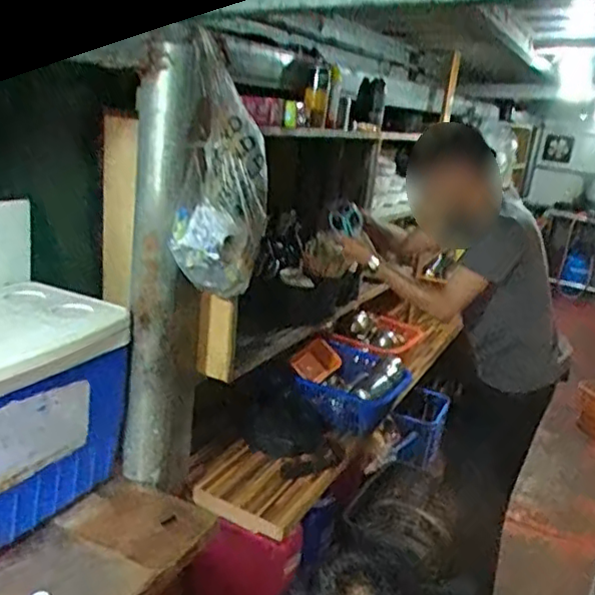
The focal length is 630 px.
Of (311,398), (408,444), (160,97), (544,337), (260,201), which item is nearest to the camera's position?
(160,97)

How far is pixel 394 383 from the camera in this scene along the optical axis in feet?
6.836

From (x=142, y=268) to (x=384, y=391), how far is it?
98.8 cm

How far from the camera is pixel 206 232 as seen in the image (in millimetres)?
1291

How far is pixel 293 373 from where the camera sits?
6.694 ft

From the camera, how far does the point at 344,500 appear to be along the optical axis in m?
2.096

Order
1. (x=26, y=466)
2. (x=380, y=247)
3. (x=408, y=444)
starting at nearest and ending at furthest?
1. (x=26, y=466)
2. (x=380, y=247)
3. (x=408, y=444)

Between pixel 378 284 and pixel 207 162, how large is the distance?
3.791 feet

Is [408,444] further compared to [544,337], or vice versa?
[408,444]

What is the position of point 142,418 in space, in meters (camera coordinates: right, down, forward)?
(-0.357, 0.279, 1.464)

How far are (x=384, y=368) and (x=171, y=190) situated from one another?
108.6cm

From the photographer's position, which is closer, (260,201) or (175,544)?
(175,544)

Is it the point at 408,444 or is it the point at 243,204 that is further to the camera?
the point at 408,444

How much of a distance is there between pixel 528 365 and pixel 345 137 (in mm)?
884

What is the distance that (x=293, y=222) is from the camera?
219.5 cm

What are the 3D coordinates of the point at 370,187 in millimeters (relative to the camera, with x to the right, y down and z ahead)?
(259, -392, 2265)

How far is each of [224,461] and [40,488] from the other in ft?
2.095

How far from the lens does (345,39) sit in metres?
2.097

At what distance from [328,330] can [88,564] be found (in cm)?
132.8

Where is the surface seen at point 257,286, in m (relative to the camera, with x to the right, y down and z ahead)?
(-0.124, -0.033, 1.993)

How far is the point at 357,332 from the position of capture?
250.2 centimetres

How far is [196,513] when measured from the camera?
4.475 ft

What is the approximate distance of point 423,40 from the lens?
8.603ft
